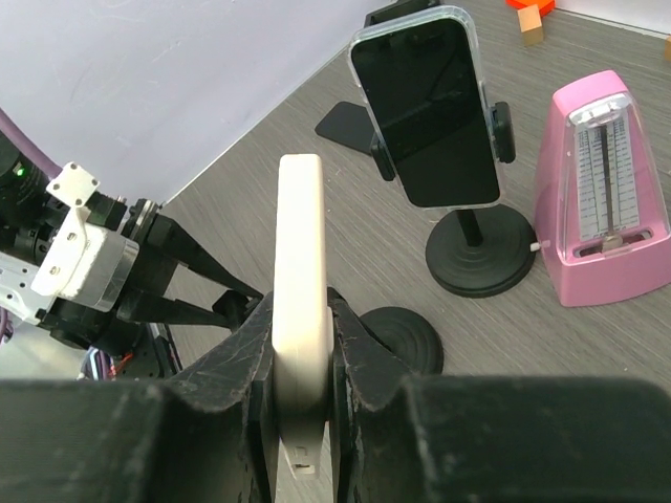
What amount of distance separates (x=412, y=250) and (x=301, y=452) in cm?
44.2

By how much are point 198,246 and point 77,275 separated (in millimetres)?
105

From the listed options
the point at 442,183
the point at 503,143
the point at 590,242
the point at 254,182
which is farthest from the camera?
the point at 254,182

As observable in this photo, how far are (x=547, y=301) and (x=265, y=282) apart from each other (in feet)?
1.127

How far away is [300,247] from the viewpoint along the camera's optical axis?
10.9 centimetres

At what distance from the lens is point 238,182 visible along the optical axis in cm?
75.8

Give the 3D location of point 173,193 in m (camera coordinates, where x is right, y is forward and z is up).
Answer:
(-0.327, 0.900, 0.117)

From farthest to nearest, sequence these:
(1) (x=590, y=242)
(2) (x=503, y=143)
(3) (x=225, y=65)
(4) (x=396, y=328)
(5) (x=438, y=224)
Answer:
(3) (x=225, y=65) > (5) (x=438, y=224) > (4) (x=396, y=328) > (1) (x=590, y=242) > (2) (x=503, y=143)

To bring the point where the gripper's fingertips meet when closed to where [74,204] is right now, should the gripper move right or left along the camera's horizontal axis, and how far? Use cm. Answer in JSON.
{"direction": "left", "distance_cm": 13.0}

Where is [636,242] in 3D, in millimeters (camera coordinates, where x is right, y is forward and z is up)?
(240, 369, 7)

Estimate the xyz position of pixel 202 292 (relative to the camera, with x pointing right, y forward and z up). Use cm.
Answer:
(-19.5, 65.6, -6.1)

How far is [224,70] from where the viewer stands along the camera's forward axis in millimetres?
811

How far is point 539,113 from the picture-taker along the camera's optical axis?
0.558 metres

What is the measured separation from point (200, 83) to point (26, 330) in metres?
0.563

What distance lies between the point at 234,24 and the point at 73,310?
0.541 meters

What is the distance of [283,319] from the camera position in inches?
3.90

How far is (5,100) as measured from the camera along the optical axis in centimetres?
66.4

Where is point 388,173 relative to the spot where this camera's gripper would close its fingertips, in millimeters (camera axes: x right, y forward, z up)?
(49, 192, 76)

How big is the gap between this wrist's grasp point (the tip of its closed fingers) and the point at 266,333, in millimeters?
43

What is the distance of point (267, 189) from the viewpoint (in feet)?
2.345

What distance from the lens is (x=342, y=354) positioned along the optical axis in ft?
0.312

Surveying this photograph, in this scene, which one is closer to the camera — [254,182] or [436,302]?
[436,302]

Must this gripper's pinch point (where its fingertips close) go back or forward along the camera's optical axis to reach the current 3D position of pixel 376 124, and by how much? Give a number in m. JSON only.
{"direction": "forward", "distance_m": 0.165}

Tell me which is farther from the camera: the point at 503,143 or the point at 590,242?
the point at 590,242

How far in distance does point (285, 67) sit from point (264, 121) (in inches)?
5.09

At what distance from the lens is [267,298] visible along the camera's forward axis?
0.444 ft

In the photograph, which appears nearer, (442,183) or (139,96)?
(442,183)
